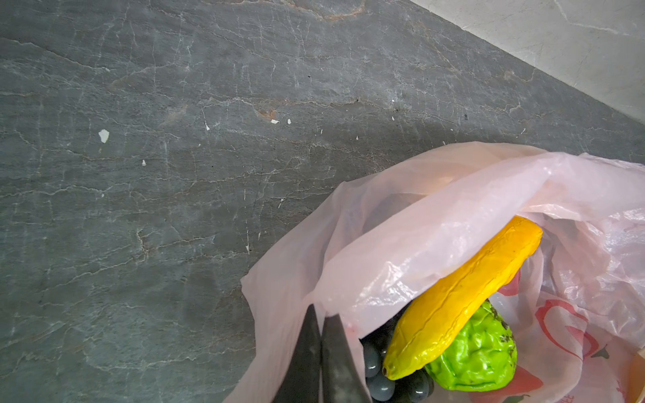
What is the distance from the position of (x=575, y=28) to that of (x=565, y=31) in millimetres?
12

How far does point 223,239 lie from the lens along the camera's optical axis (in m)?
0.174

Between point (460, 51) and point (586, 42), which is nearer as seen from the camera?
point (460, 51)

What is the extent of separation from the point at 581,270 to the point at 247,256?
31.7 cm

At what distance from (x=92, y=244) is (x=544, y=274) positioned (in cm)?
40.5

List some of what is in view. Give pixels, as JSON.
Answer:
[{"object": "plastic bag", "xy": [436, 216]}]

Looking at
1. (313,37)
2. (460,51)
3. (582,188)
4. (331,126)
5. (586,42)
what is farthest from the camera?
(586,42)

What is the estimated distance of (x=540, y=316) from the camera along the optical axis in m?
0.218

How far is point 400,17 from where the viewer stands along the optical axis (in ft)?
1.072

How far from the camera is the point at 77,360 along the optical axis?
0.133 metres

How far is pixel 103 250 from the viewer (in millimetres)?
151

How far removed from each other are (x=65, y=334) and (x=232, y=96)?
193 mm

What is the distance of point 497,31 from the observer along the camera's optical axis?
15.34 inches

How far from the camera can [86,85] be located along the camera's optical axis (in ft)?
0.582

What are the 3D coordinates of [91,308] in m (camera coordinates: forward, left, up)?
(0.141, 0.144, -0.068)

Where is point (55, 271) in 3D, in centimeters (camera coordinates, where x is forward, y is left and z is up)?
(14.1, 16.6, -4.7)

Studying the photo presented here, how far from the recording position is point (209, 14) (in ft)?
0.756

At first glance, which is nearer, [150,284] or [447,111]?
[150,284]
